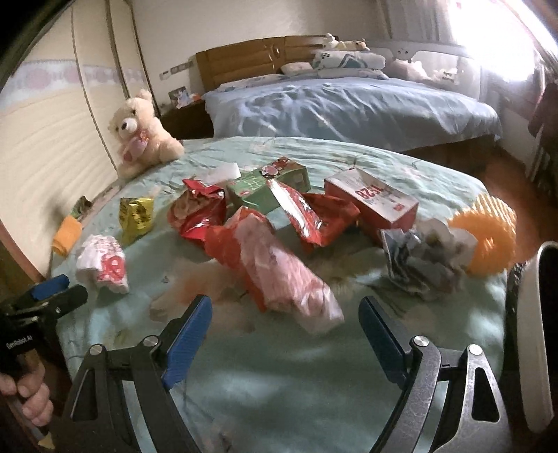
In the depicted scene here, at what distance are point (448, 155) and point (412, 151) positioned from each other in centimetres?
34.3

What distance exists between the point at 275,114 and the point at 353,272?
0.467 metres

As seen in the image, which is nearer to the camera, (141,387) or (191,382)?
(141,387)

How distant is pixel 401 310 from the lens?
0.435 feet

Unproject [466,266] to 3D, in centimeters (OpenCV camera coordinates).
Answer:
(12.1, 1.8, 10.3)

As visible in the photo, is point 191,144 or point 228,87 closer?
point 191,144

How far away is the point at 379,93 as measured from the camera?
0.532 metres

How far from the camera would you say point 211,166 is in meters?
0.361

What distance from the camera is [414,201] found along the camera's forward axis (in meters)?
0.167

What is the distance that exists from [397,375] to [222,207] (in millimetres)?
204

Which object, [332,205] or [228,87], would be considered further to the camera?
[228,87]

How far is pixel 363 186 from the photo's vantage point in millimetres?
196

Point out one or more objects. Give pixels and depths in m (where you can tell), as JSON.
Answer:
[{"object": "grey crumpled paper", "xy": [421, 261], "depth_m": 0.123}, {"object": "red box", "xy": [369, 202], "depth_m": 0.175}, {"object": "green carton", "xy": [265, 190]}]

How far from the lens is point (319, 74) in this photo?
137.0cm

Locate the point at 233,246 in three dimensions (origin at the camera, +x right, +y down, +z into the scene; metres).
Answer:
(-0.036, 0.005, 0.154)

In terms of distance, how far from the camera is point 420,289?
12.8cm

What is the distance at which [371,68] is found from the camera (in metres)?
1.212

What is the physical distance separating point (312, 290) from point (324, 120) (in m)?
0.516
